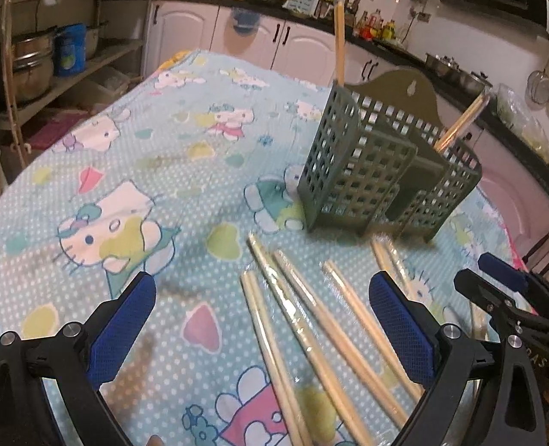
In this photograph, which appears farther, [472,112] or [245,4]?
[245,4]

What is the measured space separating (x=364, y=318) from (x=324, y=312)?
1.45 inches

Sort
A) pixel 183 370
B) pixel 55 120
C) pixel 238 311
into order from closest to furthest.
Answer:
pixel 183 370, pixel 238 311, pixel 55 120

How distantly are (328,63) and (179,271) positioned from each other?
68.83 inches

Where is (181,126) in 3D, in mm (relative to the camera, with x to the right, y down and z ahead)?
(-117, -121, 303)

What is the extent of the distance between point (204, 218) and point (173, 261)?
2.00 inches

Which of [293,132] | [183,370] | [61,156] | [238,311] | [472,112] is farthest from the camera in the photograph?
[293,132]

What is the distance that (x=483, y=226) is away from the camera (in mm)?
374

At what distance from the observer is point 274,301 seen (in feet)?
0.611

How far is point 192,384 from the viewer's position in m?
0.128

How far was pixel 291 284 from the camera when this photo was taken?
0.201 meters

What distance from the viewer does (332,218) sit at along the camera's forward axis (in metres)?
0.249

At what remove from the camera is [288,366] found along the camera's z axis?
0.509 ft

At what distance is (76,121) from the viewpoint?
661 millimetres

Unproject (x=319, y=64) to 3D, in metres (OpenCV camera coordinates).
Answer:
(0.312, -1.026, 1.492)

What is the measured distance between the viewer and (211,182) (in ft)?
0.819

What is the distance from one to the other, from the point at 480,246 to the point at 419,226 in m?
0.173

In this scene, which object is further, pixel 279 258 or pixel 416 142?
pixel 416 142

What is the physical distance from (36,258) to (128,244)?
0.078 metres

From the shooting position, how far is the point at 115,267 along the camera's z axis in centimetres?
15.9

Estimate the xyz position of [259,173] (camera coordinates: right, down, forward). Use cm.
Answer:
(-1.6, -5.3, 28.1)

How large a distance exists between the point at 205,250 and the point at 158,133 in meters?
0.177

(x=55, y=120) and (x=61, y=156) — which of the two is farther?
(x=55, y=120)
